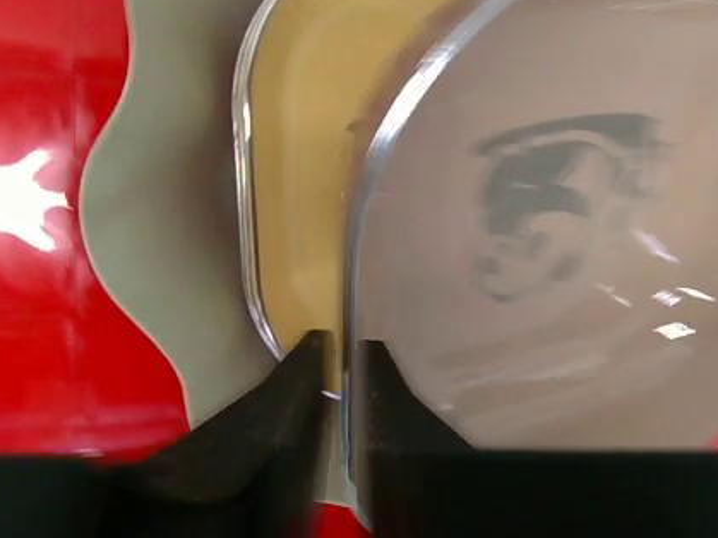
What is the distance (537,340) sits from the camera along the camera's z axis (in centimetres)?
20.8

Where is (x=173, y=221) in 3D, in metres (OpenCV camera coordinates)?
(-0.049, -0.012, 0.179)

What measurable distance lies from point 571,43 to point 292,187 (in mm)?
84

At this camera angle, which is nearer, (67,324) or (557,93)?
(557,93)

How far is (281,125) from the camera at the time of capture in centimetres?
18.8

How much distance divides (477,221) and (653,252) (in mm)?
68

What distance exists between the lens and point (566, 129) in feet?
0.61

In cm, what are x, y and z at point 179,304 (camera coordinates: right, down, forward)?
(-4.8, 0.9, 18.2)

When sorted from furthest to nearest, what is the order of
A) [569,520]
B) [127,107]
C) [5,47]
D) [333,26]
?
[5,47] → [333,26] → [127,107] → [569,520]

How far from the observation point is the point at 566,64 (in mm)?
175

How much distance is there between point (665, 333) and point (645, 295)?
15 mm

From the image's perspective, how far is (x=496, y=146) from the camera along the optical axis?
18.1 cm

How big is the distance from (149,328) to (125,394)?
8.1cm

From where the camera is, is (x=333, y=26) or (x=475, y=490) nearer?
(x=475, y=490)

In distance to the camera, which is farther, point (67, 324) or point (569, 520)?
point (67, 324)

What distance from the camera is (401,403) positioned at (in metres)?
0.10

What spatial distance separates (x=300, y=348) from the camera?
137 mm

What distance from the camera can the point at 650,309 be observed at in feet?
0.72

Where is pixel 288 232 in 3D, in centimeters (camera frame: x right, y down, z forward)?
(-2.0, -1.0, 19.3)

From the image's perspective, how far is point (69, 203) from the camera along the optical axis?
0.741ft

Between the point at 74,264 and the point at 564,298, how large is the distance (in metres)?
0.16

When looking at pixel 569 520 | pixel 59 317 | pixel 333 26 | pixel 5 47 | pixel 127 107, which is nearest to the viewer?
pixel 569 520

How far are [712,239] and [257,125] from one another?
149mm
